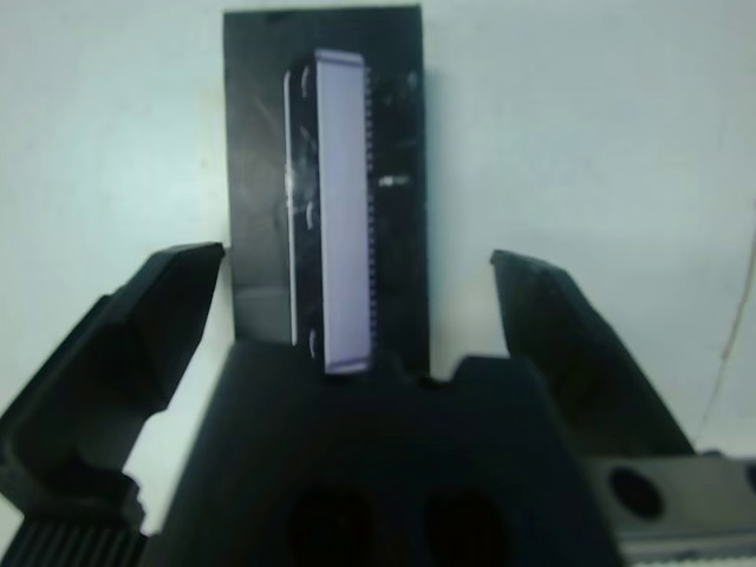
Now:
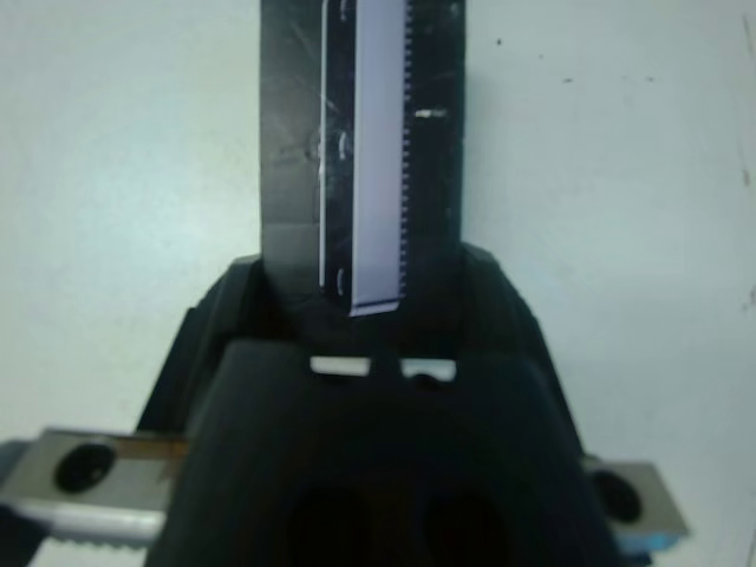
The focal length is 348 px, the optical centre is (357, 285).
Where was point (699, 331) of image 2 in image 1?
out of view
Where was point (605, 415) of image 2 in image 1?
out of view
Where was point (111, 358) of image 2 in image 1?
out of view
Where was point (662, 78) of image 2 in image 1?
out of view
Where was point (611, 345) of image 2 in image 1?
out of view
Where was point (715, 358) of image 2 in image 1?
out of view
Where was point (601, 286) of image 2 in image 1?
out of view
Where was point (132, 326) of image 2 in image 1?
out of view
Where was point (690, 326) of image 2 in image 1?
out of view
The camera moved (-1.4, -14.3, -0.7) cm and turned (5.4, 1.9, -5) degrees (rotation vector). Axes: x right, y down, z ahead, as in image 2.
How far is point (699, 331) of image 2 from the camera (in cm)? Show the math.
In image 1: out of view, so can't triangulate
Depth: about 13.8 cm
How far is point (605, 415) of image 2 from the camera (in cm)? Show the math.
In image 1: out of view, so can't triangulate
Depth: about 13.6 cm
